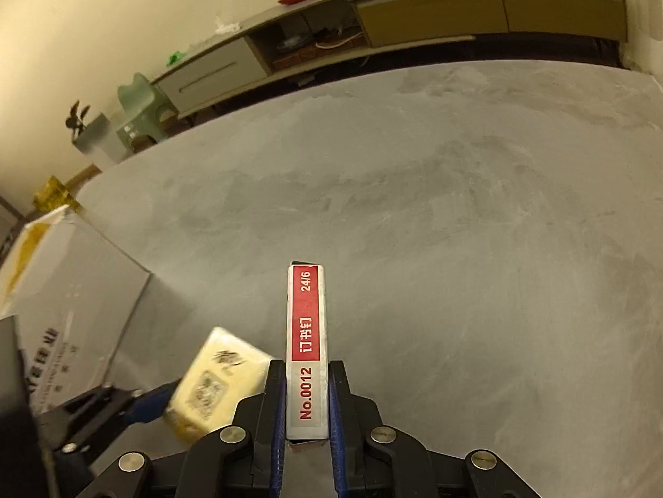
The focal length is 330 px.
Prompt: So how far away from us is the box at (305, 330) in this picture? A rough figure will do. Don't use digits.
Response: Twelve centimetres

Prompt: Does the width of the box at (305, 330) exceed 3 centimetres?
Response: No

